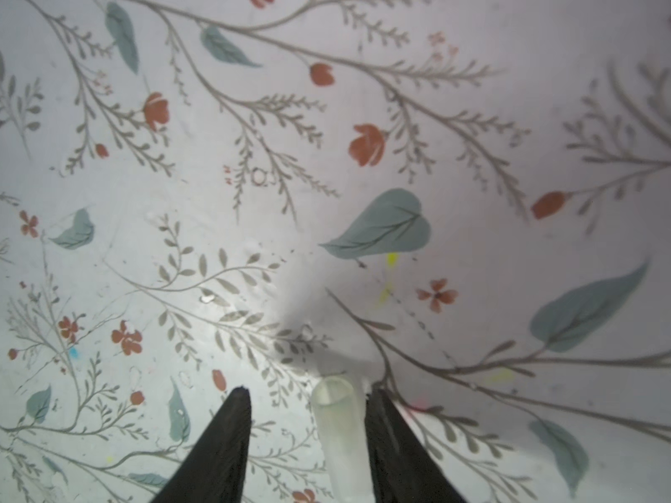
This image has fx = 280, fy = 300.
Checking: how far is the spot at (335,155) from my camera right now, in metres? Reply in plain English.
The spot at (335,155) appears at a camera distance of 0.090 m.
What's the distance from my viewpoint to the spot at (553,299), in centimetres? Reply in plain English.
Seen from the camera, the spot at (553,299) lies at a depth of 8.9 cm.
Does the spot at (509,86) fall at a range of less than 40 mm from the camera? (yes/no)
No
